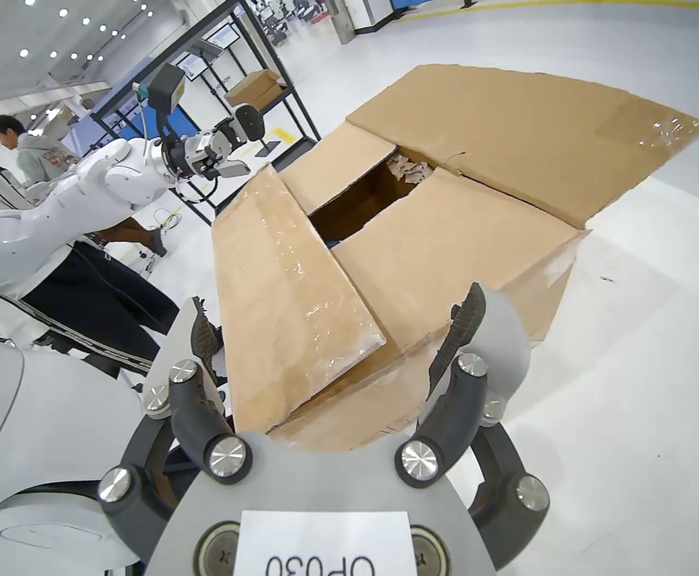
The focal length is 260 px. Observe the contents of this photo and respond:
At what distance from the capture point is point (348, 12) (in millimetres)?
3664

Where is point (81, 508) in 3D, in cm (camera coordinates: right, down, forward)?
(-32.8, 29.4, 29.8)

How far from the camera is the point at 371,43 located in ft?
10.743

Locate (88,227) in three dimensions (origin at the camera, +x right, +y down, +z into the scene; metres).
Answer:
(-0.475, -0.101, 0.481)

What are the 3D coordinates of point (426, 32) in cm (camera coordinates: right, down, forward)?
(99.1, -272.7, 266.2)

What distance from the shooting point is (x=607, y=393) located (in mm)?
198

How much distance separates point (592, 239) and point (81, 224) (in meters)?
0.789

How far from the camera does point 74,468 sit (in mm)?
292

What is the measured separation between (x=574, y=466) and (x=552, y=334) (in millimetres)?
112

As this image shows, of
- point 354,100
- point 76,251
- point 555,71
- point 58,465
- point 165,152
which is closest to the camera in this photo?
point 58,465

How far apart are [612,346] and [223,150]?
1.821 ft

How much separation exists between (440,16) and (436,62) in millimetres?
1263

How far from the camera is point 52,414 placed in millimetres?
300

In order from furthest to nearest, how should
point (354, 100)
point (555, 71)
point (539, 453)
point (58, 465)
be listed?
point (354, 100)
point (555, 71)
point (58, 465)
point (539, 453)

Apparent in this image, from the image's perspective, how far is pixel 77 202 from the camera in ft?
1.416

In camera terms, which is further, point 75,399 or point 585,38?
point 585,38

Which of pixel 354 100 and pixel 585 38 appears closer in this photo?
pixel 585 38

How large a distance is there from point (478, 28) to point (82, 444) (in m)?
3.484

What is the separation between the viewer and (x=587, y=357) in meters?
0.217

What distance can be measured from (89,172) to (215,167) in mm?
216

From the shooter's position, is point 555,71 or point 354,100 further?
point 354,100

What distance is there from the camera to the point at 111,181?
422mm

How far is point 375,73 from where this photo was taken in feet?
8.751
